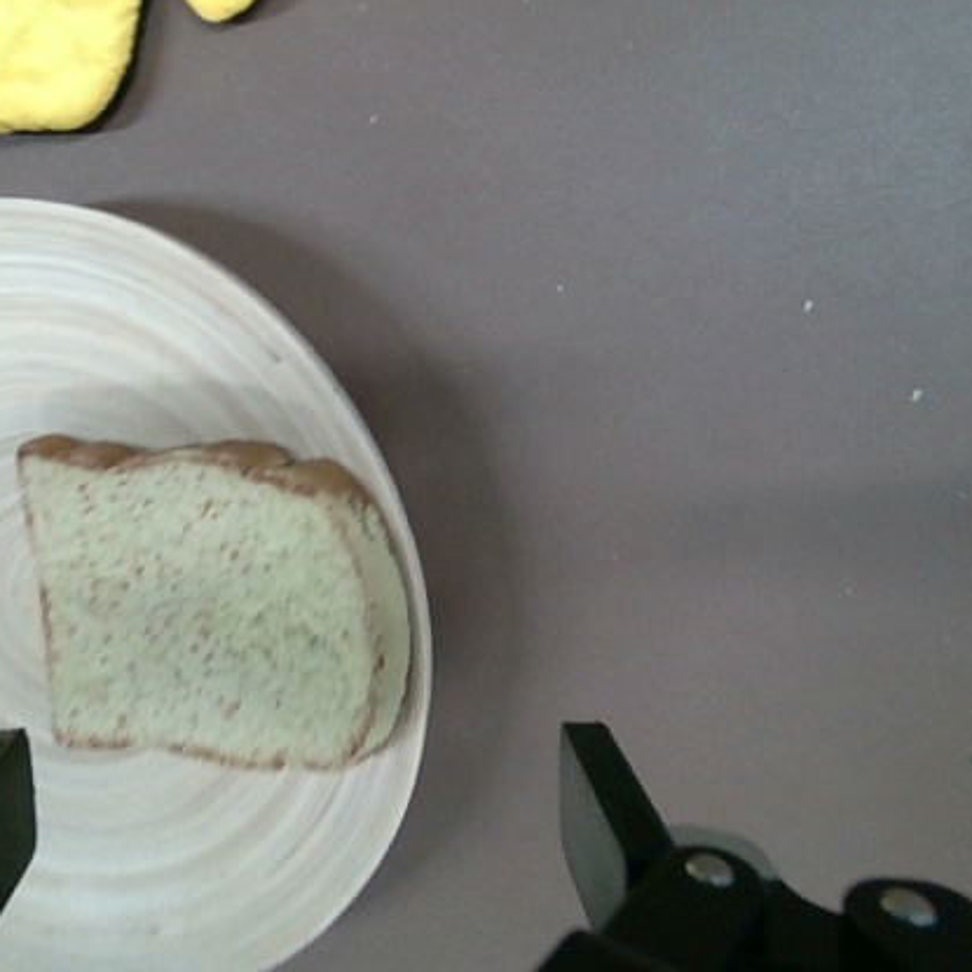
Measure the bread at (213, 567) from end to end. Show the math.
Actual size ≈ 11.2 cm
Edge pixels: (208, 756), (217, 442)
Apparent size = √((217 − 208)² + (756 − 442)²) = 314 px
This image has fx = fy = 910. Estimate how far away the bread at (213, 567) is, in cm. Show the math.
Depth = focal length × actual size ÷ apparent size = 910 × 11.2 ÷ 314 = 32.5 cm
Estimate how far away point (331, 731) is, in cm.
29.2
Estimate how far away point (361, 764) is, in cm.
30.6
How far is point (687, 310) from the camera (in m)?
0.29
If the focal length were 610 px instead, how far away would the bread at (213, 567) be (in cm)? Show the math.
Depth = focal length × actual size ÷ apparent size = 610 × 11.2 ÷ 314 = 21.8 cm
